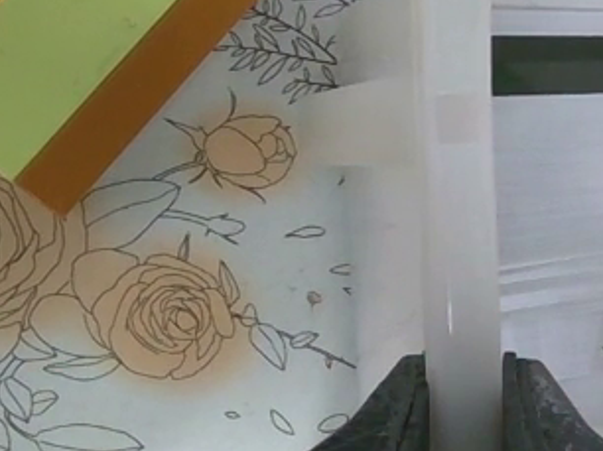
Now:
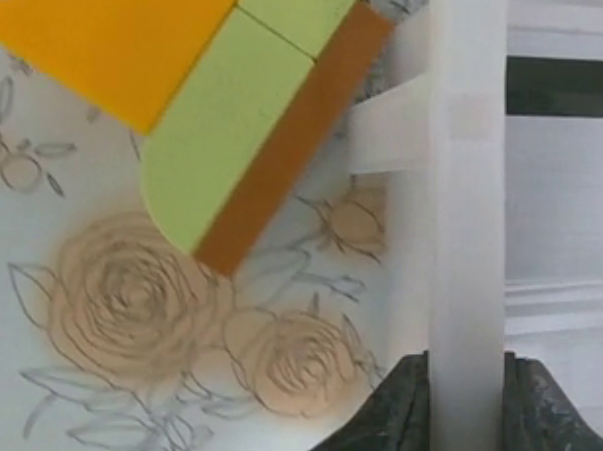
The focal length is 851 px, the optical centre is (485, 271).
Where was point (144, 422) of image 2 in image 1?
out of view
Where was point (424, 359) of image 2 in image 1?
on the gripper
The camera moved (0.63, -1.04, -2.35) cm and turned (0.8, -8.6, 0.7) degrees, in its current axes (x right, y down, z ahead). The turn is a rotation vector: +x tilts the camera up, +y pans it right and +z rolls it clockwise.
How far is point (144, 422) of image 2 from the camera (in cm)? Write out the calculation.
In image 1: out of view, so can't triangulate
Estimated depth ~ 20.2 cm
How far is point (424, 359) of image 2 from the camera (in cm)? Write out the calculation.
In image 1: it moves with the camera, so can't triangulate
Estimated depth ~ 13.7 cm
